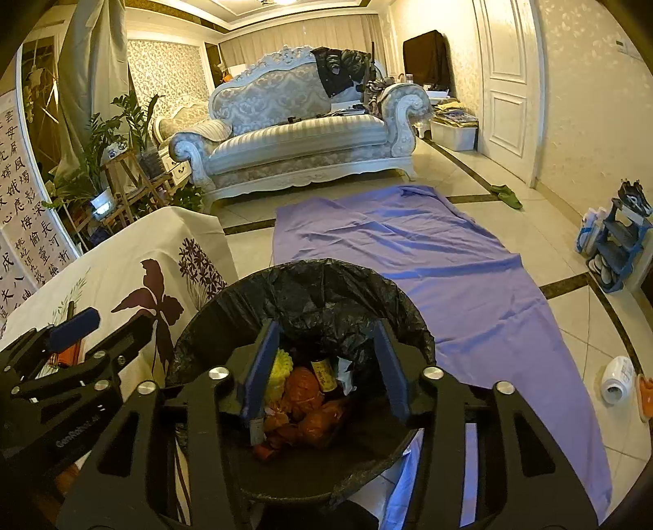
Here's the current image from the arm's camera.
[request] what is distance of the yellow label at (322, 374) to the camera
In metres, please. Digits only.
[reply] 0.306
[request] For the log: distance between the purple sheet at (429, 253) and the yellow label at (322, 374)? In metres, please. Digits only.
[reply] 0.925
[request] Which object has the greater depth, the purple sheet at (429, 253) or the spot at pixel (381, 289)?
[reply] purple sheet at (429, 253)
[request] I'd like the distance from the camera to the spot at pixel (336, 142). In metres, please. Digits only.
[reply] 1.508
